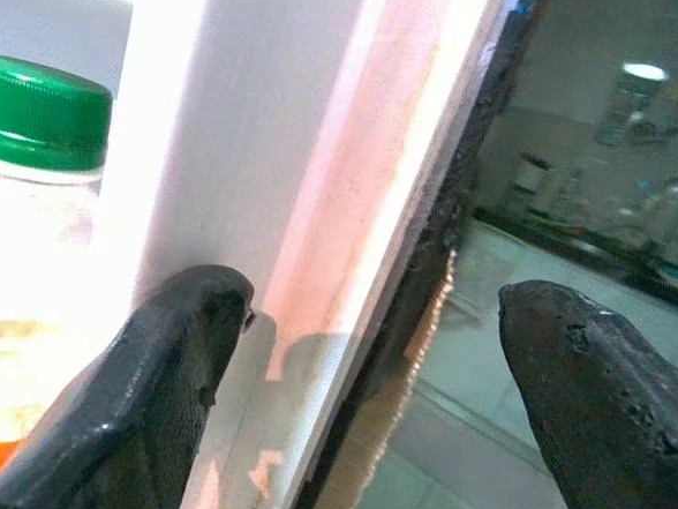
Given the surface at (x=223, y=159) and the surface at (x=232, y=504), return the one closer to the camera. The surface at (x=223, y=159) is the nearer one.
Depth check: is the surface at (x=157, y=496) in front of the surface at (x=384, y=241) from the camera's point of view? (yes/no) Yes
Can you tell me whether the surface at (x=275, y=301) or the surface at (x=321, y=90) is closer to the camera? The surface at (x=321, y=90) is the nearer one.
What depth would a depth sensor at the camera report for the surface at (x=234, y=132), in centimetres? Around 9.1 cm.
